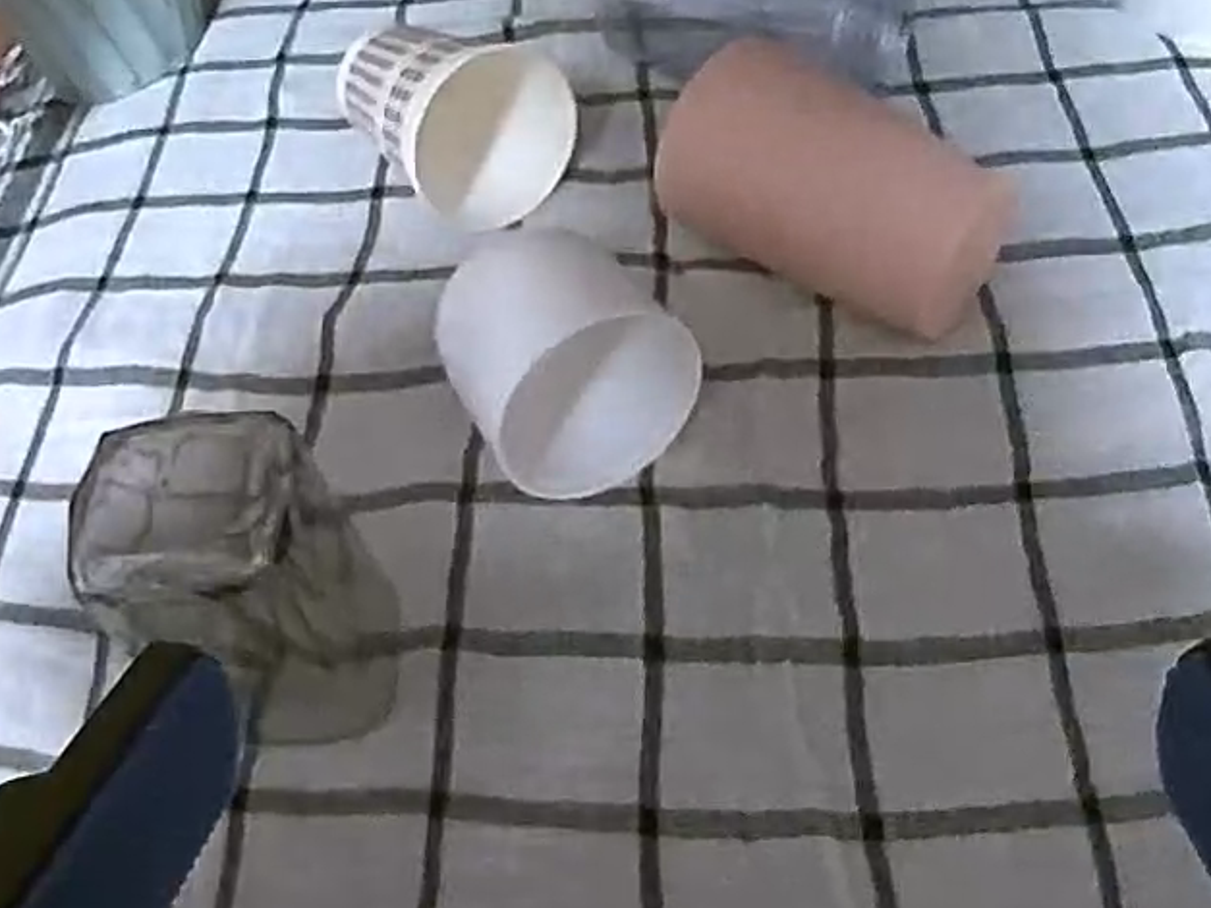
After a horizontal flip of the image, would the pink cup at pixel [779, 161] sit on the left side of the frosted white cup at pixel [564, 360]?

Yes.

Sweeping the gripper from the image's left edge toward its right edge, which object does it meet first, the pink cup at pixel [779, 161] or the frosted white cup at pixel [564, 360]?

The frosted white cup.

